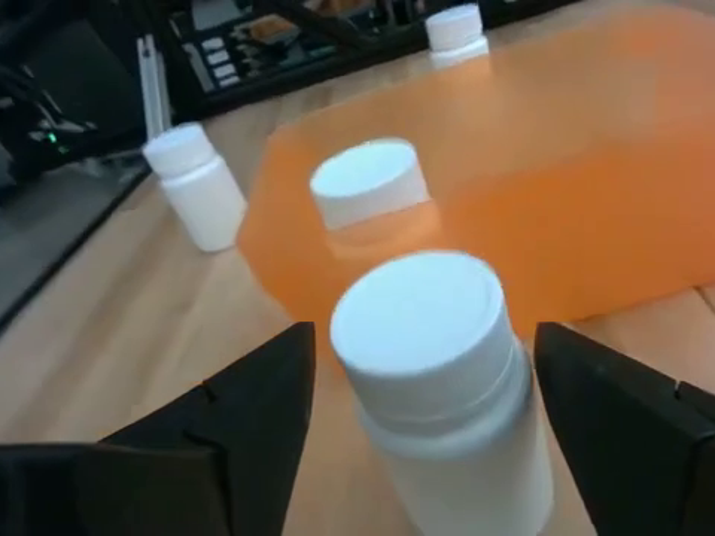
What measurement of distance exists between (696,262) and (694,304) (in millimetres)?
15

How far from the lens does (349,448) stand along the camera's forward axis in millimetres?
159

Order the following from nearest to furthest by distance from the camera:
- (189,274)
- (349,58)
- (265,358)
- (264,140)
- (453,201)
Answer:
1. (265,358)
2. (453,201)
3. (189,274)
4. (264,140)
5. (349,58)

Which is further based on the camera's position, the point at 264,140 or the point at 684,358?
the point at 264,140

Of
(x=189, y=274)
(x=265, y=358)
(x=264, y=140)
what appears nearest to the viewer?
(x=265, y=358)

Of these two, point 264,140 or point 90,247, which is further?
point 264,140

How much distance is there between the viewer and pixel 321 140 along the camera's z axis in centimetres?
24.5

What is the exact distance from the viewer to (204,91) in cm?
63.6

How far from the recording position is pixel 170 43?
1.907ft

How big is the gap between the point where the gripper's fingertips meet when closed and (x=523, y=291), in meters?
0.06

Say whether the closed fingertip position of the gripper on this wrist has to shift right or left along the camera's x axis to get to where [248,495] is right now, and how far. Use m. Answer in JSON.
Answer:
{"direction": "left", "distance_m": 0.034}

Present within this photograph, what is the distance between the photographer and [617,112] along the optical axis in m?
0.23

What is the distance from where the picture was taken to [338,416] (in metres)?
0.17

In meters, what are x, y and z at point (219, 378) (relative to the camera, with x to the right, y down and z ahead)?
(-0.022, 0.018, 0.079)

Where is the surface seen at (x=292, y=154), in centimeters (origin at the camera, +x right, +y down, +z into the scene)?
(-3.1, -5.5, 23.8)

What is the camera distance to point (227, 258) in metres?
0.30

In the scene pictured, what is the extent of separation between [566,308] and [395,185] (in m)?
0.07

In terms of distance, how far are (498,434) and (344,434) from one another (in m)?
0.08

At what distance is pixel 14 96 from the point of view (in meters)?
0.64

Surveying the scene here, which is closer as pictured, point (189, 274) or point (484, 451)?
point (484, 451)

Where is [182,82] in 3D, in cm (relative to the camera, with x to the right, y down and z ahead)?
(-21.2, -22.6, 60.4)

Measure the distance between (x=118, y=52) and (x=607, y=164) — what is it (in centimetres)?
70.7

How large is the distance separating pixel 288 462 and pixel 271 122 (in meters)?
0.47

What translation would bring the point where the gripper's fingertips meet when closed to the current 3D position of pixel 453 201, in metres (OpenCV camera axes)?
(0.009, -0.037, 0.026)

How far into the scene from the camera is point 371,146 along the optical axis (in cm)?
16.8

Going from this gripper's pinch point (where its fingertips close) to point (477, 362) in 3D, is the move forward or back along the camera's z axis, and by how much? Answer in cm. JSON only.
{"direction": "back", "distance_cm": 2.3}

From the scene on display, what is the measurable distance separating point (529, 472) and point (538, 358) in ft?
0.09
